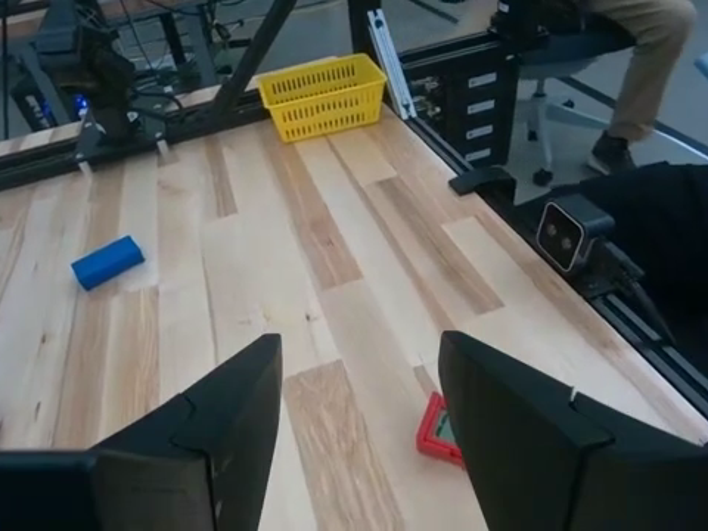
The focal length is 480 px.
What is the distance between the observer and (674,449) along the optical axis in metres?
0.060

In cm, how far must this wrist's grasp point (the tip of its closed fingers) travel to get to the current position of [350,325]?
26.5

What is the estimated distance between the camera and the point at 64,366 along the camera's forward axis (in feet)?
1.217

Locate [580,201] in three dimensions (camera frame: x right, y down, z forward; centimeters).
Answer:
(16.8, -4.8, 36.5)

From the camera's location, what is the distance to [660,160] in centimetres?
205.5

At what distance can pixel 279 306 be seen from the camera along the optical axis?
0.397 meters

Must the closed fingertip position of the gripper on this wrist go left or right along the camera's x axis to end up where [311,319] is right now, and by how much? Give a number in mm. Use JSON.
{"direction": "left", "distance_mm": 37}

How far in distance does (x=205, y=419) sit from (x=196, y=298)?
1.217 ft

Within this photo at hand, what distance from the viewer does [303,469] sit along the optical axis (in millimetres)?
289

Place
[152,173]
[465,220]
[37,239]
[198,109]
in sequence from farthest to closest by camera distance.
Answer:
[198,109]
[152,173]
[37,239]
[465,220]

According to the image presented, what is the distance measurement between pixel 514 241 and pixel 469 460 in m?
0.359

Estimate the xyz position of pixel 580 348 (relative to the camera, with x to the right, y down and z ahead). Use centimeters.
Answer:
(15.4, 5.7, 33.4)

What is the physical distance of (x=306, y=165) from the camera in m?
0.568

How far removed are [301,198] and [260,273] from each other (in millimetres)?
120

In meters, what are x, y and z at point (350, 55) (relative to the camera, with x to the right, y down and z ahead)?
(-0.006, -0.293, 0.668)

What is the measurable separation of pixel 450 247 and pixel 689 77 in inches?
112.71

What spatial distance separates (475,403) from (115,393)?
335 millimetres

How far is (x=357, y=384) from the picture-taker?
0.331m

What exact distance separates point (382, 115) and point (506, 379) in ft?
1.992

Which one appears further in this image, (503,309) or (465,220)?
(465,220)

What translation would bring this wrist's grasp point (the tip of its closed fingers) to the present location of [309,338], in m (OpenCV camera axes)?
(-0.038, 0.036, 0.257)

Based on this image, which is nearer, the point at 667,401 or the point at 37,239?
the point at 667,401

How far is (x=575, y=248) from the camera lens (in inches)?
14.12

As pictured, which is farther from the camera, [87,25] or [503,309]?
[87,25]

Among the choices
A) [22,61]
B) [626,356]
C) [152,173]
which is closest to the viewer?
[626,356]

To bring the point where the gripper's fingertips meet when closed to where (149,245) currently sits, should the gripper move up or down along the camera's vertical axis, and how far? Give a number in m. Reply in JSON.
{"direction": "up", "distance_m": 0.041}

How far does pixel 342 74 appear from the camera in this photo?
67.1 centimetres
